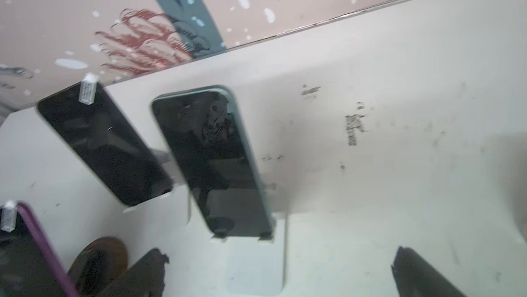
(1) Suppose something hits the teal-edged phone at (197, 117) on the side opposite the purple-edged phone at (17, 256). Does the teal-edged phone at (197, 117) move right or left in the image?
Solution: left
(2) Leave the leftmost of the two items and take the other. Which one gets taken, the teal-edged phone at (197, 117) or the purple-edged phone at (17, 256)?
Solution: the teal-edged phone
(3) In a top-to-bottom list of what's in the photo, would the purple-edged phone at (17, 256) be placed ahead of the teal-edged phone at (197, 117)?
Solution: no
